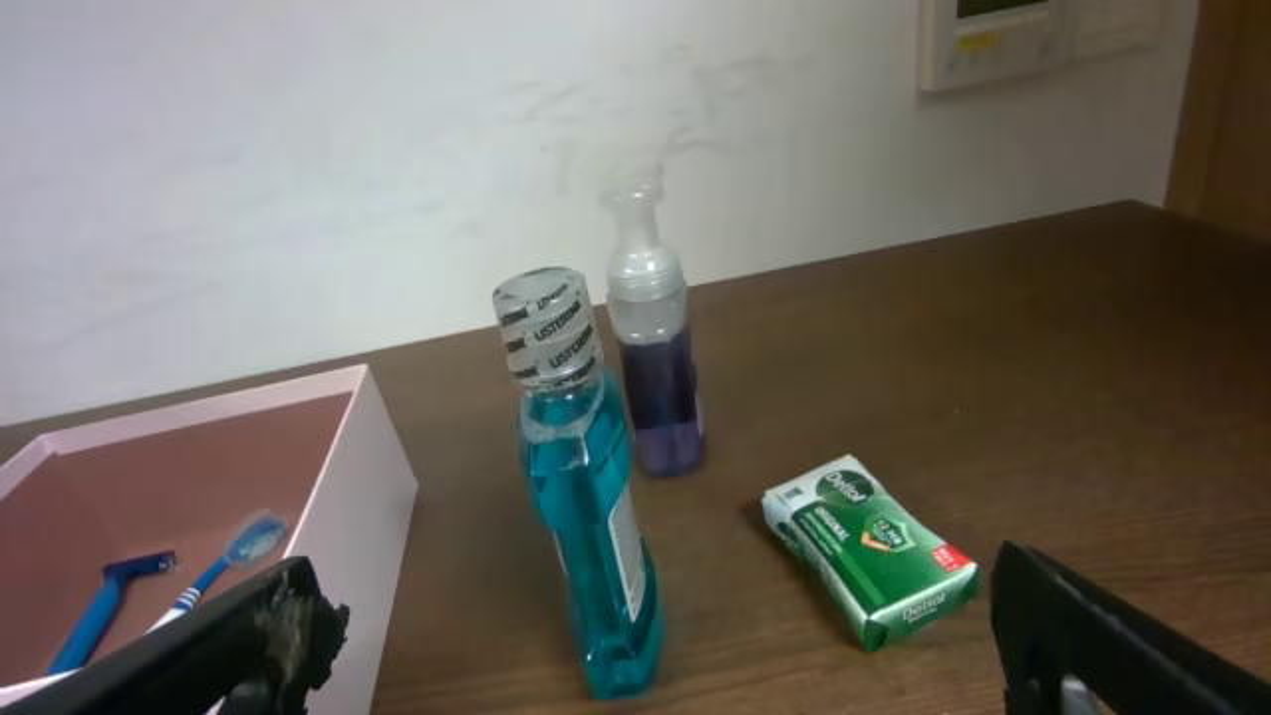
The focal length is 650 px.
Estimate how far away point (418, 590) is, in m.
0.341
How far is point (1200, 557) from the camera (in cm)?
28.2
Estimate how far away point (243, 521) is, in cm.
41.1
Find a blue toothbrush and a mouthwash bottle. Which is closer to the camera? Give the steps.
Blue toothbrush: pixel (263, 533), depth: about 39.4 cm
Mouthwash bottle: pixel (576, 443), depth: about 21.2 cm
Depths: 21.2 < 39.4
Closer to the camera: mouthwash bottle
